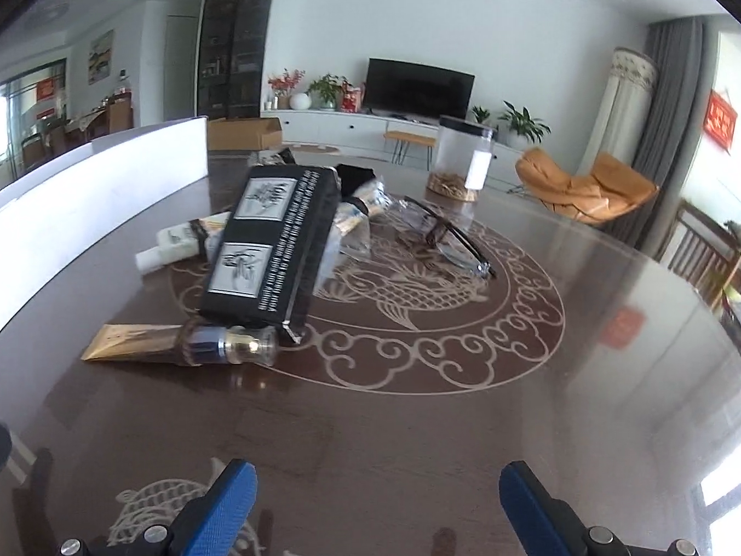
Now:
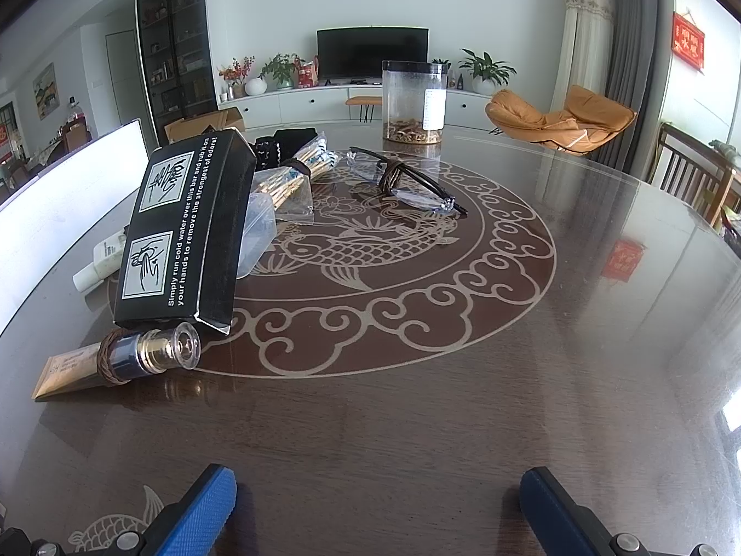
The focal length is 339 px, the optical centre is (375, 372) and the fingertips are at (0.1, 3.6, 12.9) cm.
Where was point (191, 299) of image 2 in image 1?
[282, 309]
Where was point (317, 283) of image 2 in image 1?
[374, 316]
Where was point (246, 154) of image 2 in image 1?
[339, 195]
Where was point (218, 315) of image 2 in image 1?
[296, 326]
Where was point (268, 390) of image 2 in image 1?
[333, 396]
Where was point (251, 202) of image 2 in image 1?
[329, 234]
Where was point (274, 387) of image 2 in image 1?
[339, 394]
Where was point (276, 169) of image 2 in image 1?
[341, 204]
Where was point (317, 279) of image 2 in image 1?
[374, 312]
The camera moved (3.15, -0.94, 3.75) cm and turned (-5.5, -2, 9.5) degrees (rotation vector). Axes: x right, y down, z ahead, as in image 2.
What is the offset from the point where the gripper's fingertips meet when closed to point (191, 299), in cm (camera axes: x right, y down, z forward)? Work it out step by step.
Match in image 1: (282, 309)
Lens distortion: too large to triangulate
Estimated depth ~ 12.8 cm
Right of the camera ~ -7.9 cm
Down from the camera ~ -3.1 cm
Offset = (right, down, depth) - fingertips = (-7.9, -3.1, 12.8) - (0.1, 3.6, 12.9) = (-8.0, -6.7, -0.1) cm
Between the fingers? no
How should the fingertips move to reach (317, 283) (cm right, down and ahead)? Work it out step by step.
Match in image 1: (374, 316)
Lens distortion: small
Corrected for the turn = (374, 316) rotated by (5.5, 2, -9.5) degrees = (374, 282)
Parallax in x = 374 - 317 = 57 px
Pixels from centre = 374 - 375 = -1 px
Depth = (focal length * move right - pixels from centre * move ahead) / parallax = (339 * 3.15 - (-1) * 3.75) / 57 = (1067.85 - (-3.75)) / 57 = 1071.6 / 57 = 18.8 cm
Right of the camera ~ -3.3 cm
Down from the camera ~ -5.1 cm
Offset = (right, down, depth) - fingertips = (-3.3, -5.1, 18.8) - (0.1, 3.6, 12.9) = (-3.4, -8.7, 5.9) cm
Between the fingers? no
